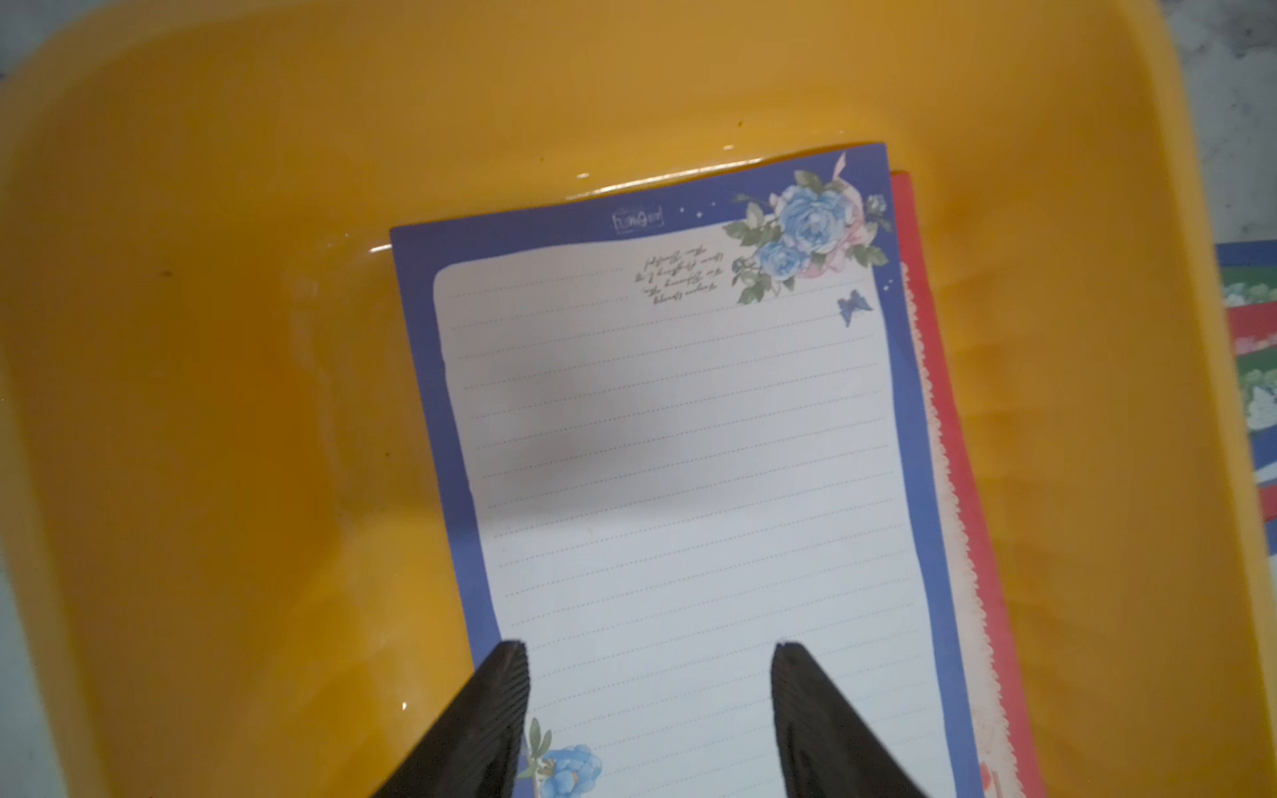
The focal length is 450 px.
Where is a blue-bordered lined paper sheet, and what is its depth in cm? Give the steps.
Position in the image: (662, 344)
Edges: (450, 541), (930, 469)
Span in pixels = sqrt((930 - 450)^2 + (541 - 469)^2) = 485 px
Physical span: about 16.6 cm
Depth = focal length * physical span / span in pixels = 450 * 16.6 / 485 = 15.4 cm
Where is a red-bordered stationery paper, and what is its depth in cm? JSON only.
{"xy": [995, 691], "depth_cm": 16.3}
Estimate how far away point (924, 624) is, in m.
0.161
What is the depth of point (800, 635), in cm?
15.7
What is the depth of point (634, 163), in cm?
13.9
